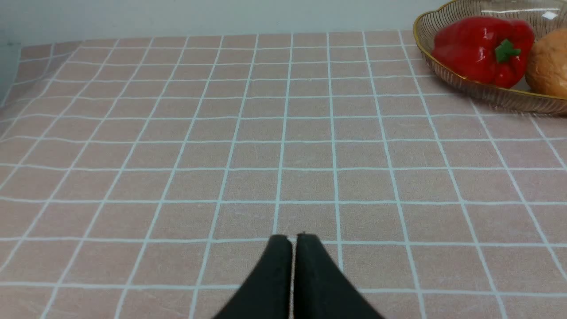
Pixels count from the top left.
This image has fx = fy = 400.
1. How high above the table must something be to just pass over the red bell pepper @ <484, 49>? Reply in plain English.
Its top is 7.7 cm up.
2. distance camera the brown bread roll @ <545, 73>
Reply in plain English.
About 38.0 cm.
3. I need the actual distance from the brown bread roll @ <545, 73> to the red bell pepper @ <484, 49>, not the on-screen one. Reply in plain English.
About 6.4 cm, straight-line.
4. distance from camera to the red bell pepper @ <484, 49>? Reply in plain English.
The red bell pepper @ <484, 49> sits about 37.5 cm away.
